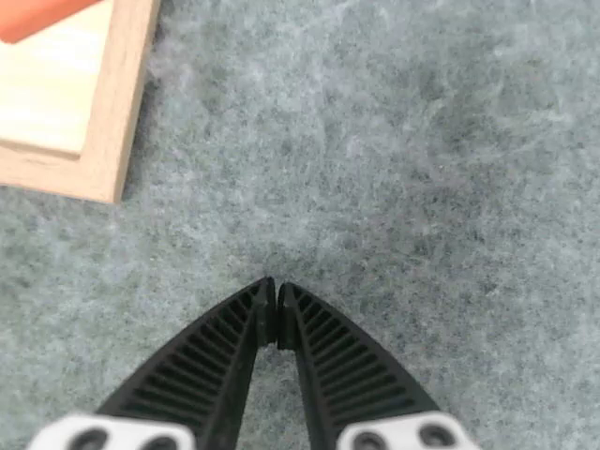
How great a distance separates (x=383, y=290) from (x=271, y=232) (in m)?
0.043

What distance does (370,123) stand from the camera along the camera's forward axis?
0.474 ft

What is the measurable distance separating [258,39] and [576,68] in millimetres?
118

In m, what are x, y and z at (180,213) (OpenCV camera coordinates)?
(-0.036, -0.002, 0.133)

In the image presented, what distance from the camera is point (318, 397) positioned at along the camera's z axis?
8.5 centimetres

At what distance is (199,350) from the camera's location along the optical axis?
9.8 centimetres

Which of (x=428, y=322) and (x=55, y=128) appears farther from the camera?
(x=428, y=322)

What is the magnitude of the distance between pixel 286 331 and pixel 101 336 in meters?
0.057

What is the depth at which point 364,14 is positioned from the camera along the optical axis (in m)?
0.145

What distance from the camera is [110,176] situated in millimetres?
123

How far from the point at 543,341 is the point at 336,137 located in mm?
105

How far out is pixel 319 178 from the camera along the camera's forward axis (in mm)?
141

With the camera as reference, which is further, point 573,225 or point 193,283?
point 573,225

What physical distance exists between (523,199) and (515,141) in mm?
21

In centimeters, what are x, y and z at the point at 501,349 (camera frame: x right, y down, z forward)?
(7.2, 4.5, 15.1)

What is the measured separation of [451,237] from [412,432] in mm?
89

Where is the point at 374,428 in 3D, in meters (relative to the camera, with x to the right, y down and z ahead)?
(0.013, 0.035, 0.073)

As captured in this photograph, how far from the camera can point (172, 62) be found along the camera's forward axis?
134mm

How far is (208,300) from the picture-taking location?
134mm

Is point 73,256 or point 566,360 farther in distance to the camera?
point 566,360

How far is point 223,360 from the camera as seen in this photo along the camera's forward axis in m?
0.098
